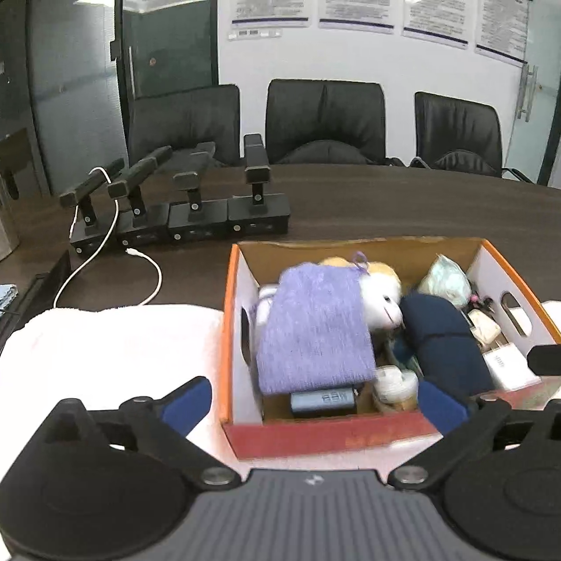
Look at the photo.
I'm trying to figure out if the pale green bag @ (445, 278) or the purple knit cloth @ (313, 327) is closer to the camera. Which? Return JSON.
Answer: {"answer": "purple knit cloth"}
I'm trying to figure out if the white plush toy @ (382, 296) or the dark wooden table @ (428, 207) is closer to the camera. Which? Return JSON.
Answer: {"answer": "white plush toy"}
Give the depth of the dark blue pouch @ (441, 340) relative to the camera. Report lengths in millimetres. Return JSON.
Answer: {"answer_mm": 279}
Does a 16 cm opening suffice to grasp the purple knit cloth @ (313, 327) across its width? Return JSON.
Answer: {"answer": true}
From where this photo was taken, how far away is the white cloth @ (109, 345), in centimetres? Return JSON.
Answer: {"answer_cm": 32.1}
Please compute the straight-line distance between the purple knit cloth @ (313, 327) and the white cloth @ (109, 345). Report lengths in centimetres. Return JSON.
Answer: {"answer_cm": 23.9}
